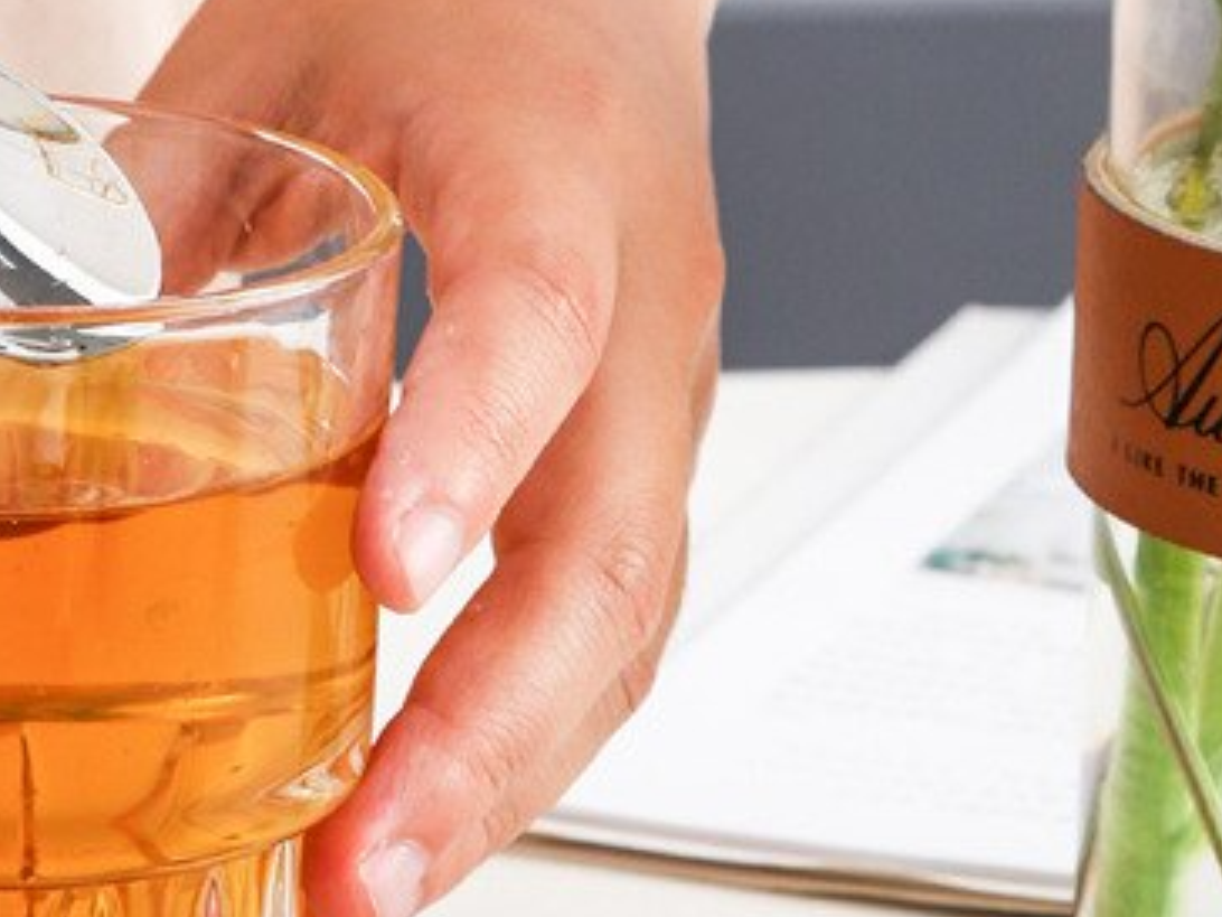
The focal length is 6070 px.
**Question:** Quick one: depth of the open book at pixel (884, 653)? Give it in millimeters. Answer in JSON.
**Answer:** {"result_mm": 758}

